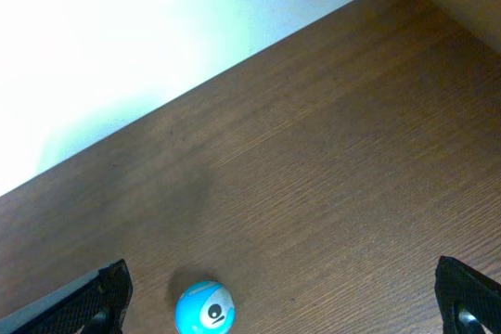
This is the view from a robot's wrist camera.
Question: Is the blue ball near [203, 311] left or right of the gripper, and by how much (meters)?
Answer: Should be 0.067 m to the left.

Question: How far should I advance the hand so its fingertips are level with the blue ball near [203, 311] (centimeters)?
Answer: 12.7 cm.

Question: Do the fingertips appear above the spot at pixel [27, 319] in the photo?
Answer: Yes.

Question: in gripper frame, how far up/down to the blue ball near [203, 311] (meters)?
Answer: Move 0.170 m down.

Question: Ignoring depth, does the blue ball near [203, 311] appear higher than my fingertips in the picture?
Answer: No.

